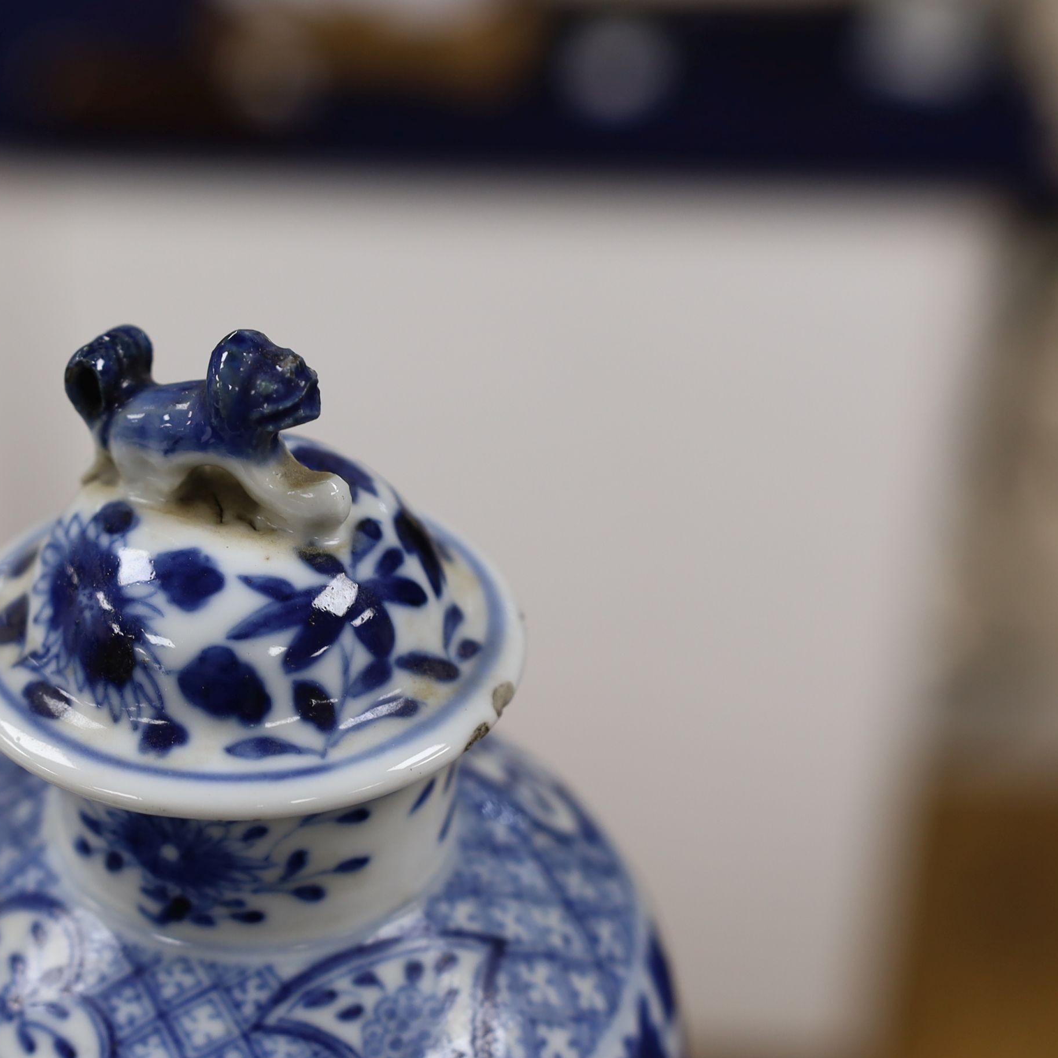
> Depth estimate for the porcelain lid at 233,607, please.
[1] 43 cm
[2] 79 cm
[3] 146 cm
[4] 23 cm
1
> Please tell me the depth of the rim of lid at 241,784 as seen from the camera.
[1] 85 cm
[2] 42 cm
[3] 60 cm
2
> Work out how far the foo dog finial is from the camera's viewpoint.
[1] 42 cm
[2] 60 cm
1
